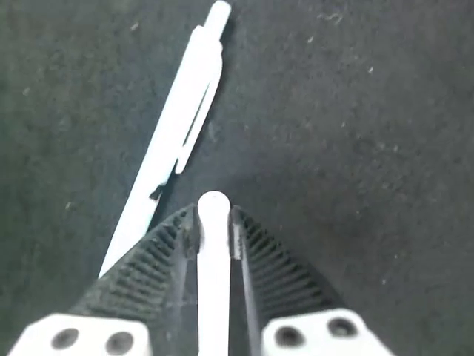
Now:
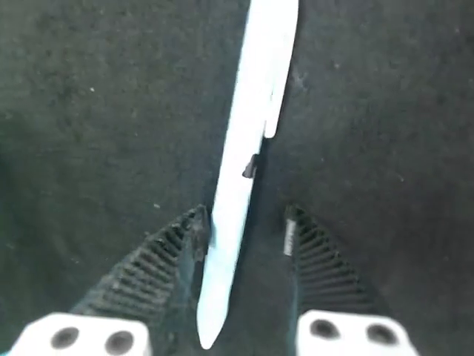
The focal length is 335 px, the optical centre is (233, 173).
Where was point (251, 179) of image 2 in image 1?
[156, 201]
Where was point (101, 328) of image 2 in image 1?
on the gripper
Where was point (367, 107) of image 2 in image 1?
[263, 165]
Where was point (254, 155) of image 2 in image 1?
[162, 184]
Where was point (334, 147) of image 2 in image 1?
[232, 191]
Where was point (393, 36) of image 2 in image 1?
[293, 115]
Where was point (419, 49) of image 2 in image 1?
[310, 130]
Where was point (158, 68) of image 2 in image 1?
[91, 89]
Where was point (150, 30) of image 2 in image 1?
[91, 54]
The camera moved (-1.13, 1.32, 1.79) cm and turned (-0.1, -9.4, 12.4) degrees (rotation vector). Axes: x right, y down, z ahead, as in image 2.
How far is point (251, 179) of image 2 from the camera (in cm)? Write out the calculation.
Same point in image 1: (156, 201)
Lens distortion: small
Corrected for the turn = (156, 201) rotated by (0.1, 9.4, -12.4) degrees = (219, 209)
Disparity in x = 219 - 251 = -32 px
Pixels from centre = 219 - 233 = -14 px
Depth = (focal length * move right - pixels from centre * move ahead) / disparity = (335 * (-1.13) - (-14) * 1.79) / (-32) = (-378.55 - (-25.06)) / (-32) = -353.49 / (-32) = 11.0 cm
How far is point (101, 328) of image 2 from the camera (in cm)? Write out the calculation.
Same point in image 1: it moves with the camera, so can't triangulate
Estimated depth ~ 7.6 cm
